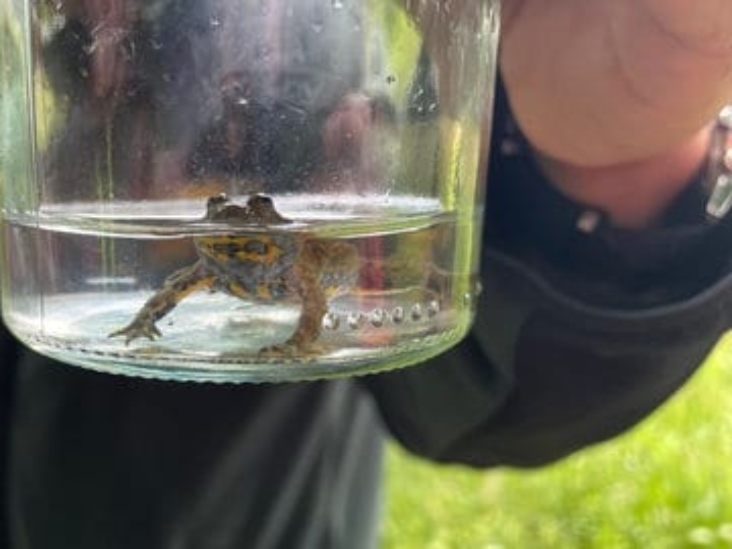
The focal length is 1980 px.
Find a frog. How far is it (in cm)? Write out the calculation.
Location: (257, 271)
Opposite edges: (110, 334), (358, 263)
Apparent size = √((358 − 110)² + (334 − 263)²) = 258 px
Actual size ≈ 4.1 cm
Distance from the camera = focal length × actual size ÷ apparent size = 1980 × 4.1 ÷ 258 = 31.5 cm
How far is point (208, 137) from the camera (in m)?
0.323
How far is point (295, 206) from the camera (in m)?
0.326
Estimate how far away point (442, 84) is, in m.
0.342
